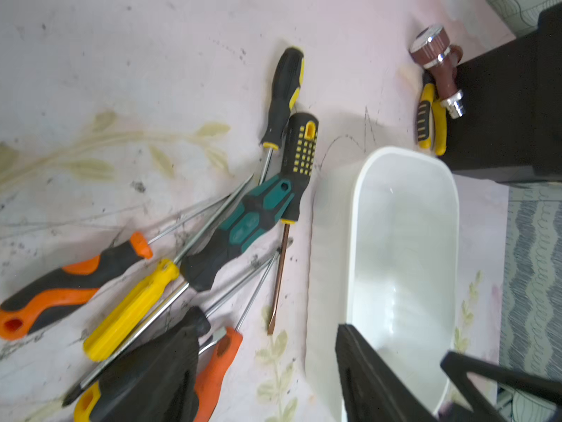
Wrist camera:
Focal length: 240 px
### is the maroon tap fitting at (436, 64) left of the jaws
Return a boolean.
False

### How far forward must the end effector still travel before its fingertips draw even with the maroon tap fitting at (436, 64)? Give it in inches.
11.3 inches.

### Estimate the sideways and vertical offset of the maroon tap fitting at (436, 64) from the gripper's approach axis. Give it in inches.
8.6 inches right, 4.0 inches up.

